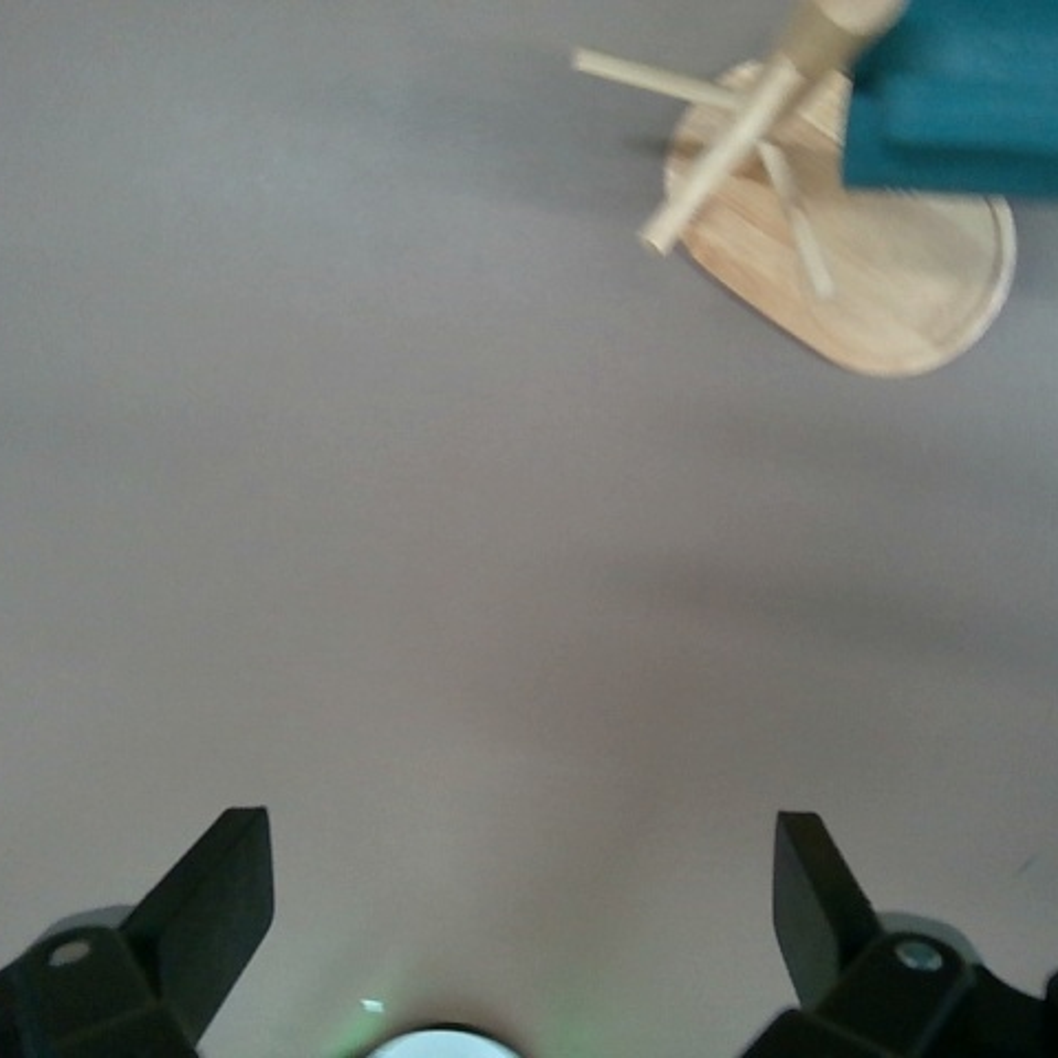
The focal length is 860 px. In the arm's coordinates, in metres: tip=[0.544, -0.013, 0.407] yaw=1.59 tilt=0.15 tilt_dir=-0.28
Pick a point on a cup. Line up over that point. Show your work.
Cup: pixel (1021, 89)
Spot straight below the gripper: (587, 487)
Gap right in the picture ≈ 0.144 m
Gap up in the picture ≈ 0.170 m
Picture right, in the arm's axes = (cos(yaw), sin(yaw)) = (cos(1.59), sin(1.59)) = (-0.019, 1.000)
Picture up, in the arm's axes = (-sin(yaw), cos(yaw)) = (-1.000, -0.019)
Move = gap right × picture right + gap up × picture up = 0.144 × (-0.019, 1.000) + 0.170 × (-1.000, -0.019) = (-0.173, 0.141) m
New position = tip + move = (0.544, -0.013) + (-0.173, 0.141) = (0.371, 0.128) m
Distance to move = √((-0.173)² + 0.141²) = 0.223 m
Lined up before moving (within 0.02 m)? 0.223 ≥ 0.02, so no
